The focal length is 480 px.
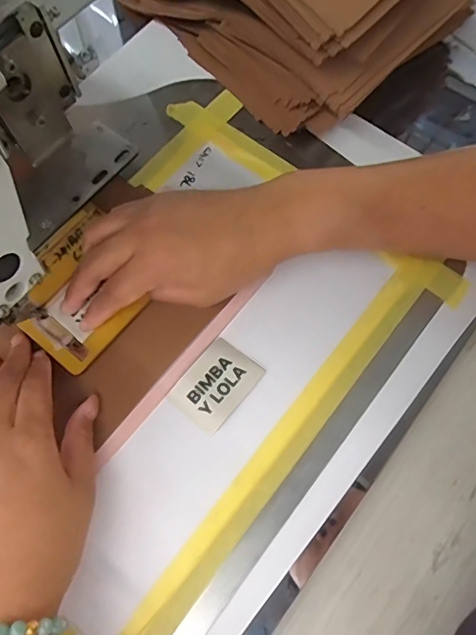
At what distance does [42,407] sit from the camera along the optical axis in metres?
0.281

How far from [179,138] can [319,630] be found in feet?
1.222

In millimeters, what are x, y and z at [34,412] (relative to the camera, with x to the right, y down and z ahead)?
(-118, 55, 276)

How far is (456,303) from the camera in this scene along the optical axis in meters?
0.345

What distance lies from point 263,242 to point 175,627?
23.1 cm

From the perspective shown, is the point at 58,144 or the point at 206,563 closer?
the point at 206,563

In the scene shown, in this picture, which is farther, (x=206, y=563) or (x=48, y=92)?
(x=48, y=92)

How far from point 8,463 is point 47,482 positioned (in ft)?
0.075

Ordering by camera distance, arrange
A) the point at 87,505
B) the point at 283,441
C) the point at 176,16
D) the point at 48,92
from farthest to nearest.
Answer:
the point at 176,16
the point at 48,92
the point at 283,441
the point at 87,505

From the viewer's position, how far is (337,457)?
37.5 centimetres

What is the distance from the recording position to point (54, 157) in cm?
37.3

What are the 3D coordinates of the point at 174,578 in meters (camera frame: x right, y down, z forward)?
(-0.038, 0.155, 0.283)

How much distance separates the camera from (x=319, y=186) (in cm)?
29.7

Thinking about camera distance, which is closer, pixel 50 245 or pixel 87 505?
pixel 87 505

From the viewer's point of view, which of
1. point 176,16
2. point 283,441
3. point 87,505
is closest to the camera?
point 87,505

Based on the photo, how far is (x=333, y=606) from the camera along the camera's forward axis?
0.953 feet

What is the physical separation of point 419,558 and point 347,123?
33.0cm

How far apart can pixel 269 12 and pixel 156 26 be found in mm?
154

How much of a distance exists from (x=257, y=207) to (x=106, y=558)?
23.4 cm

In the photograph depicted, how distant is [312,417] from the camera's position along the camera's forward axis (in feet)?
1.056

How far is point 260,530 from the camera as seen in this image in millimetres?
301

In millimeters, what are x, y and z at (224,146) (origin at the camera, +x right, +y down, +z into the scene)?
(-11, -142, 397)

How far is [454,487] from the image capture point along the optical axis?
0.314m
